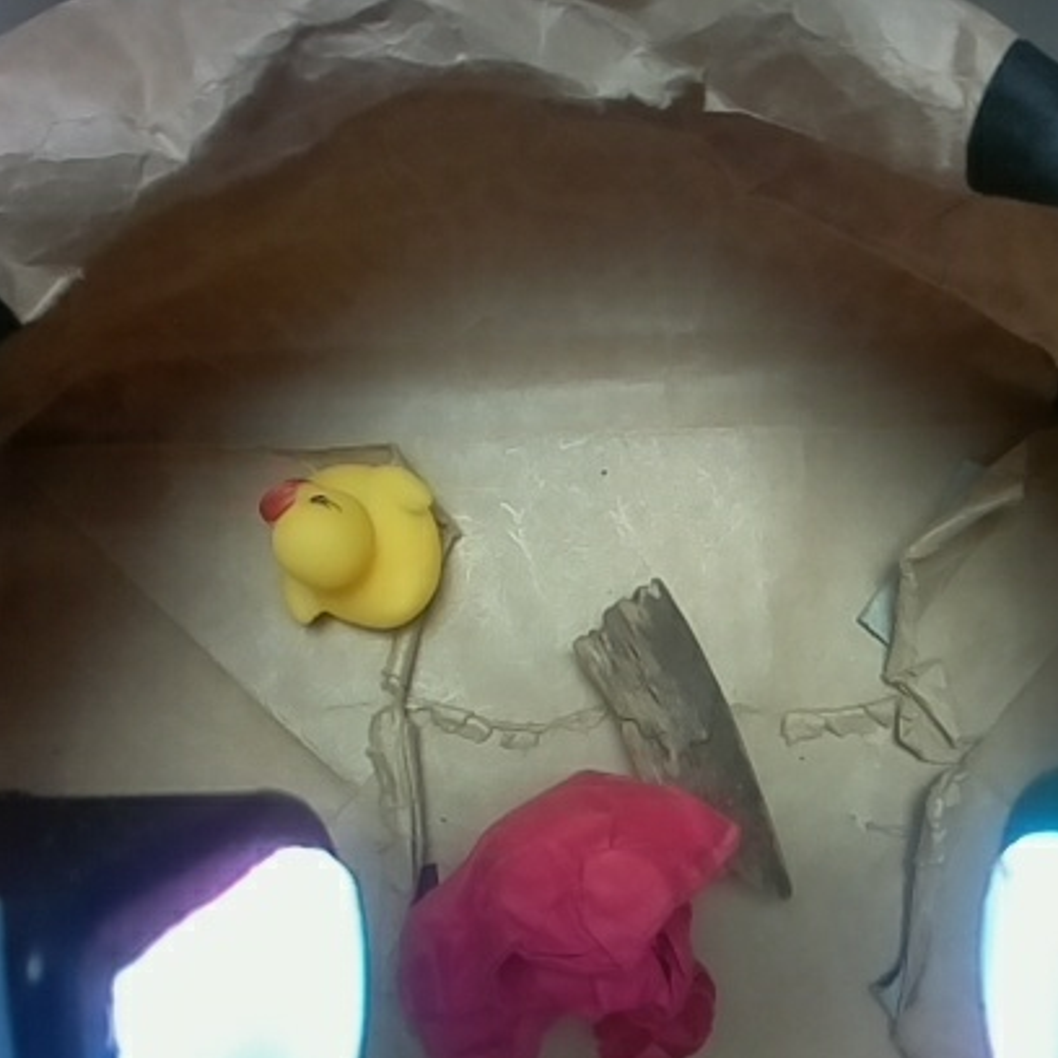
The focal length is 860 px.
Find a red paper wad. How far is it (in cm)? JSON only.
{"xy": [569, 921], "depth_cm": 13.0}
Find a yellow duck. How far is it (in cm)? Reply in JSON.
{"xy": [359, 545], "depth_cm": 16.2}
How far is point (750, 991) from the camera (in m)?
0.176
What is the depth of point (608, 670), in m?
0.175
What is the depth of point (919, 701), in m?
0.188
